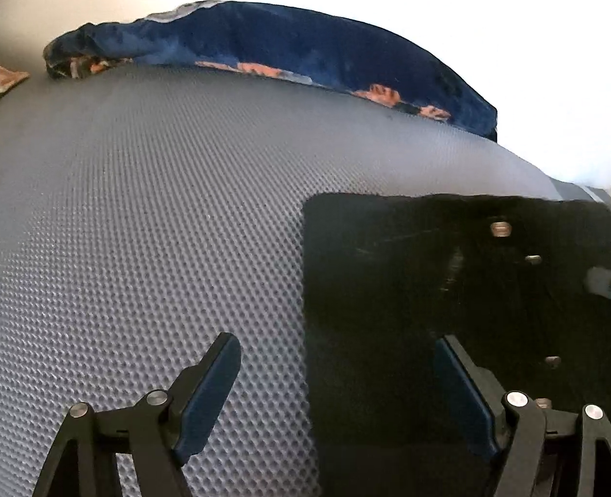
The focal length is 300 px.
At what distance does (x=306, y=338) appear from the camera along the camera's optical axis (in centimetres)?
17.8

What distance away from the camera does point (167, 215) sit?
210mm

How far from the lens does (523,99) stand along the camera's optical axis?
17.54 inches

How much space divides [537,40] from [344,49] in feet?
1.34

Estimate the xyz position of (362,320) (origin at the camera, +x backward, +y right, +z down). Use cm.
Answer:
(-17.7, 3.4, 4.4)

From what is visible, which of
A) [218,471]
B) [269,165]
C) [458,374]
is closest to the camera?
[458,374]

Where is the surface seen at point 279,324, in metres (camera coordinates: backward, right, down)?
(-0.181, -0.016, 0.047)

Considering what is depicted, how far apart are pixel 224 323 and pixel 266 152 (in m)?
0.17

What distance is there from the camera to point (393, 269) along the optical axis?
19.3 cm

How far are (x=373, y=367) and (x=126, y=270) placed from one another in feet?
0.55

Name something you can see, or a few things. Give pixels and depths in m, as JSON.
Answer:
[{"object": "dark blue floral blanket", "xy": [276, 49], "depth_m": 0.346}]

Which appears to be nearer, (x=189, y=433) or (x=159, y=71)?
(x=189, y=433)

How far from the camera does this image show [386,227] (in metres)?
0.21

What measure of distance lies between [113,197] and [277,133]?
179 millimetres

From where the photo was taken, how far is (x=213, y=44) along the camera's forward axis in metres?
0.33

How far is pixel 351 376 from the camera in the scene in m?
0.16

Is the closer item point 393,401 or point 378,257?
point 393,401

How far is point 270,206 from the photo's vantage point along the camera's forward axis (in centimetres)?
23.9
